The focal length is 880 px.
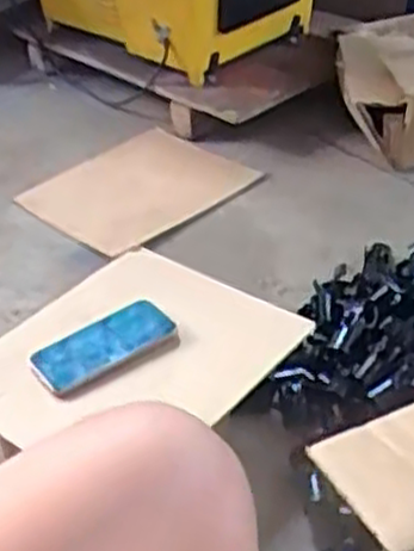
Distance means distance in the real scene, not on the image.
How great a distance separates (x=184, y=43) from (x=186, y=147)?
17.9 cm

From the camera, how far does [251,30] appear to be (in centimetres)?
153.1

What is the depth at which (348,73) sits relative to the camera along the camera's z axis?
1.33 m

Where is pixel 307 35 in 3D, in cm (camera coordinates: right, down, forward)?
(18.7, -45.0, 163.8)

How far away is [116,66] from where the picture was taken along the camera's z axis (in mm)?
1656

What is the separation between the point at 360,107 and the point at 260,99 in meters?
0.21

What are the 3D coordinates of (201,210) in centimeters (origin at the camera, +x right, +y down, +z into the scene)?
(-0.9, -9.7, 130.1)

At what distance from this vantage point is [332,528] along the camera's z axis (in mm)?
830

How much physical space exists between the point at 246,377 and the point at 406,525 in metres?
0.26

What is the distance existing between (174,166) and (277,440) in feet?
1.93

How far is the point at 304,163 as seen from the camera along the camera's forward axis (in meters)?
1.43

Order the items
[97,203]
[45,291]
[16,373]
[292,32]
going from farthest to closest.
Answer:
[292,32] → [97,203] → [45,291] → [16,373]

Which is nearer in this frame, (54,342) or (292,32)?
(54,342)

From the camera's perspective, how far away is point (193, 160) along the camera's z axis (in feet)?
4.74

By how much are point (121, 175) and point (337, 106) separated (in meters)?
0.38

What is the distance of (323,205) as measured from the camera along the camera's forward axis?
1329 mm

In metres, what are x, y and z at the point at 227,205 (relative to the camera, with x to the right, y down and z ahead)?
(0.031, -0.107, 1.340)

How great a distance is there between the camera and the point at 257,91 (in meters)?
1.46

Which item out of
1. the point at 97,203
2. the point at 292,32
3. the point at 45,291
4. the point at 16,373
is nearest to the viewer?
the point at 16,373

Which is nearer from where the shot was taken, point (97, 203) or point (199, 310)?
point (199, 310)

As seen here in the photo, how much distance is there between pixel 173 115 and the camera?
151.5cm

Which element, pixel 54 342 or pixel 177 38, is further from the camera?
pixel 177 38

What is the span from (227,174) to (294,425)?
0.56 metres
